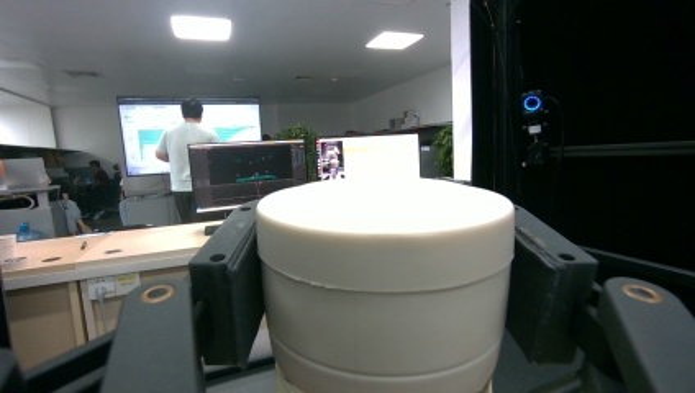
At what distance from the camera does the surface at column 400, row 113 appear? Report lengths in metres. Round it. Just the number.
5.9
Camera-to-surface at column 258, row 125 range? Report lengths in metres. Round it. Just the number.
4.2
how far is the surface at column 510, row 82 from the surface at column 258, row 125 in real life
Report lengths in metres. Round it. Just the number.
3.4
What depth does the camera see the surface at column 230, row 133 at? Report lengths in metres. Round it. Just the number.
4.1
